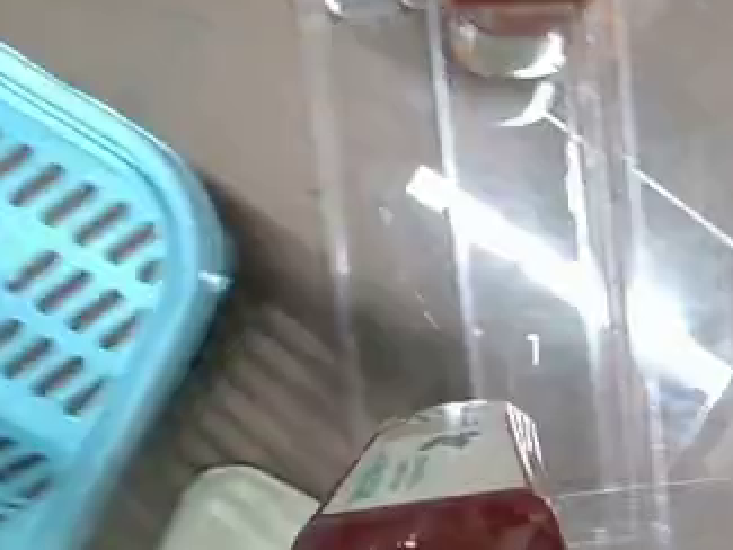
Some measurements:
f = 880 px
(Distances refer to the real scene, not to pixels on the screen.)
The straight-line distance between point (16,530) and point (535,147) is 13 inches.
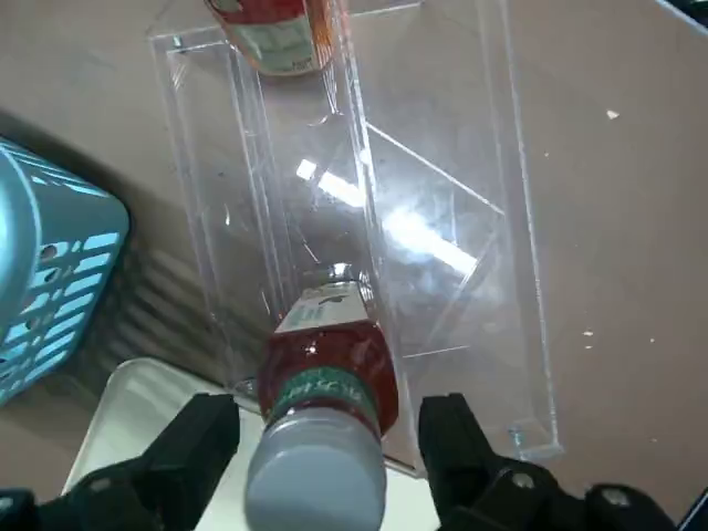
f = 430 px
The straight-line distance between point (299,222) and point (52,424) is 12 inches.
